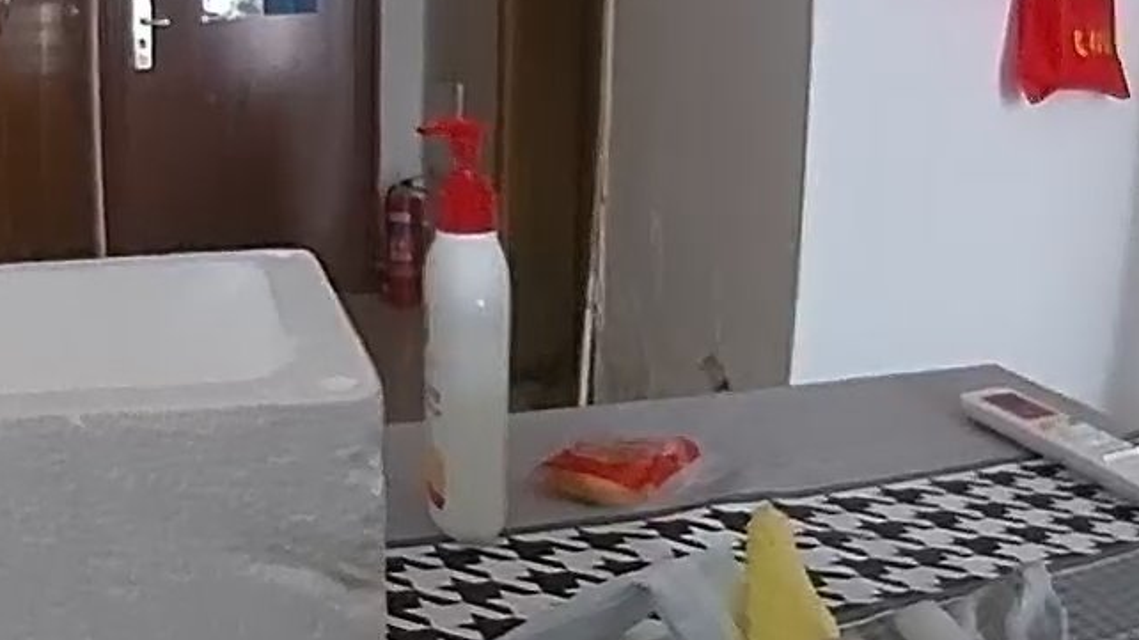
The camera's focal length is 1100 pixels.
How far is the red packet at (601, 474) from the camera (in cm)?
57.9
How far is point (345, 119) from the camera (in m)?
3.915
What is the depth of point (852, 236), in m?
1.596
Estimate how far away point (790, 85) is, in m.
1.574
